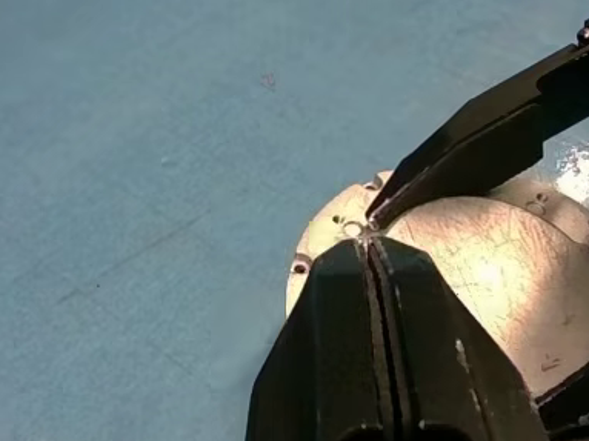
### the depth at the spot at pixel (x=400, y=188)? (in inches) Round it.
6 inches.

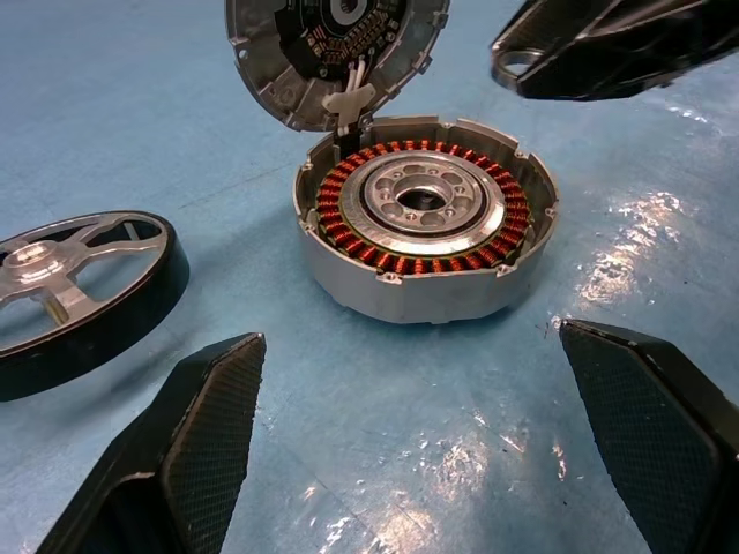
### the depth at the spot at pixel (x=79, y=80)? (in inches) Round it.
11 inches.

